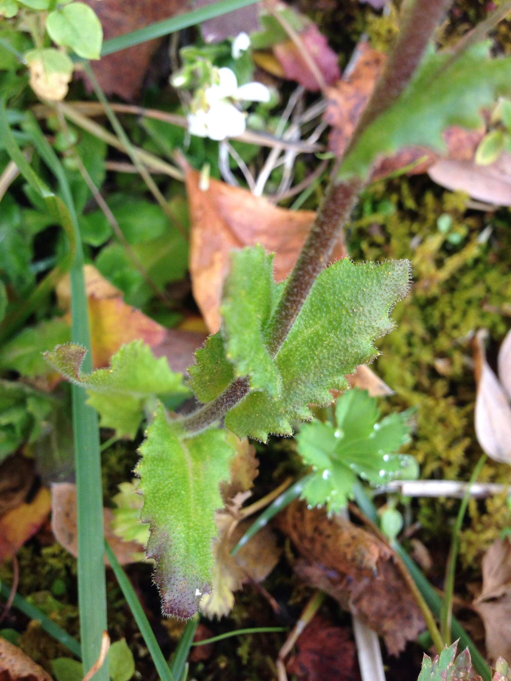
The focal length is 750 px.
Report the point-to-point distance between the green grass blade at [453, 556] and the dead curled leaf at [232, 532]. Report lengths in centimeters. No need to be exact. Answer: 4 cm
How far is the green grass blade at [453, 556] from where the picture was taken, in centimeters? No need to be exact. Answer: 15 cm
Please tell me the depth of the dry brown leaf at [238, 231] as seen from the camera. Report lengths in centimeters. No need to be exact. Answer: 16 cm
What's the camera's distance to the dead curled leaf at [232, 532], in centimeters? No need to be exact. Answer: 14 cm
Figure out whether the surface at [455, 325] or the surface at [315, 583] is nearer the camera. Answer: The surface at [315, 583]
